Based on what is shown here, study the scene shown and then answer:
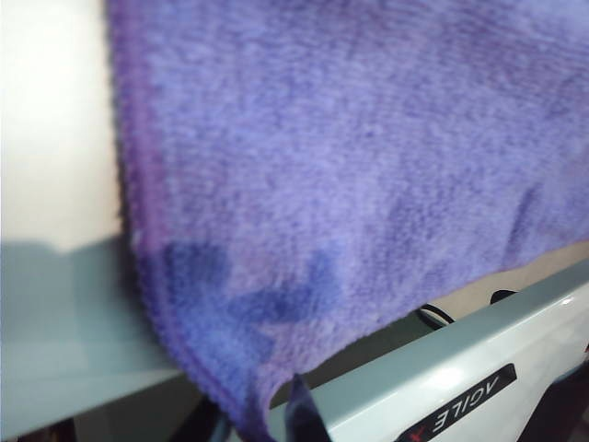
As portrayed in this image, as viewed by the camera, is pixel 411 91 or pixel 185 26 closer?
pixel 185 26

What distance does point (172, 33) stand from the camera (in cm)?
6.1

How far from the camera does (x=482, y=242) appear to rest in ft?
0.492

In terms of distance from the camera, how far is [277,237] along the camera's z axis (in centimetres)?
8.8

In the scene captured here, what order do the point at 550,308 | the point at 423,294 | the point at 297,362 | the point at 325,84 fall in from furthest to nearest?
the point at 550,308, the point at 423,294, the point at 297,362, the point at 325,84

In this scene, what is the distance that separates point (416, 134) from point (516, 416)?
1.075ft

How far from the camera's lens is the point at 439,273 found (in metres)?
0.140

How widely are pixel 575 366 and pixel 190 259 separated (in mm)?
432

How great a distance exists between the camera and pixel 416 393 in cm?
21.7

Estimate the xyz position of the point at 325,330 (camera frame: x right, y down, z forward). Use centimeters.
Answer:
(0.6, 2.9, 11.0)

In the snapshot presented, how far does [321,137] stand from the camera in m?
0.087

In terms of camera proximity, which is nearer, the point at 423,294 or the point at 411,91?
the point at 411,91

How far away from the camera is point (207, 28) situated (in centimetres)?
6.4

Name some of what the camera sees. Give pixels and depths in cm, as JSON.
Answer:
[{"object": "cloth", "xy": [349, 167], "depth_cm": 9.5}]

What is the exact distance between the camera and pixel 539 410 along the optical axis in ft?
1.211

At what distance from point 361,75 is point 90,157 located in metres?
0.053

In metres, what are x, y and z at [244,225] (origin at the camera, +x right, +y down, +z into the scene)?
(-0.012, 0.001, 0.083)

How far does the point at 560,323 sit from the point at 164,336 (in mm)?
309
